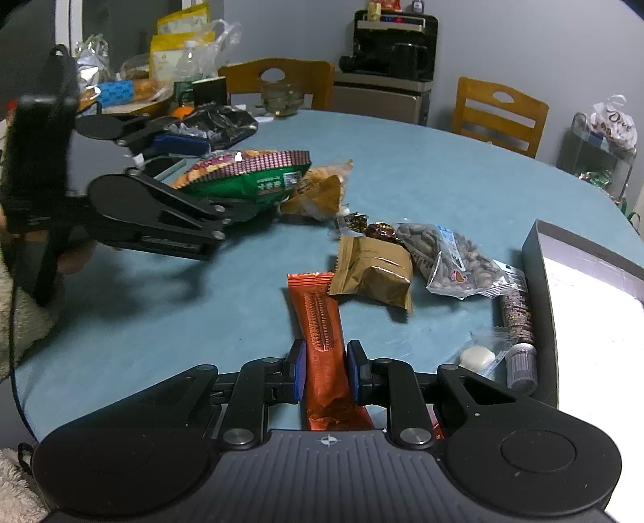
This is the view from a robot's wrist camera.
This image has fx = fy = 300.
After rotating the image 180 degrees, does the orange bar wrapper appear to the left of the nut packet at (450, 257)? Answer: No.
If the nut packet at (450, 257) tows the orange bar wrapper behind it, which way is the pair heading in the image, left or right? Answer: Right.
